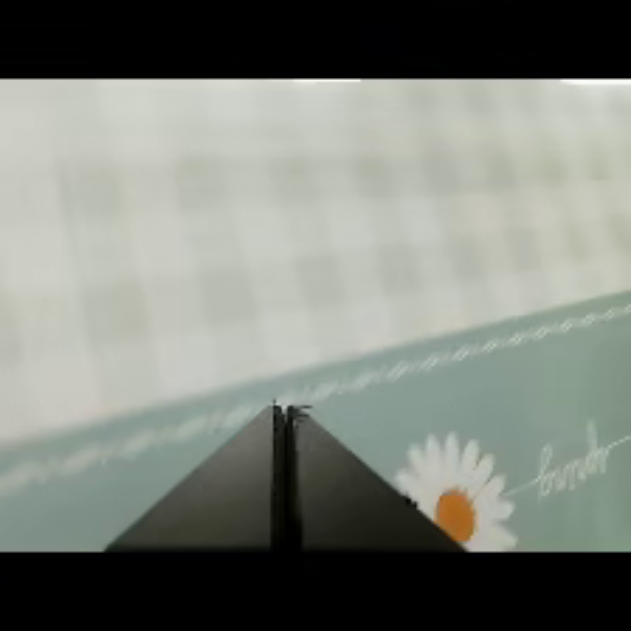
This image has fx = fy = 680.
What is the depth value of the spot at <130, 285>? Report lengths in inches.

The camera is 16.9 inches from the spot at <130, 285>.

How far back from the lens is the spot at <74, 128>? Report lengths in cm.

43.4 centimetres.

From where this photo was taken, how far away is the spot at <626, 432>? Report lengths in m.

0.621 metres, roughly.

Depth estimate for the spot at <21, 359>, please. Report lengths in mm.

It's 389 millimetres away.

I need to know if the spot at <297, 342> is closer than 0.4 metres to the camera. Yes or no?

No.

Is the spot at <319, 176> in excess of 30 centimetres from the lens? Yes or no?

Yes.

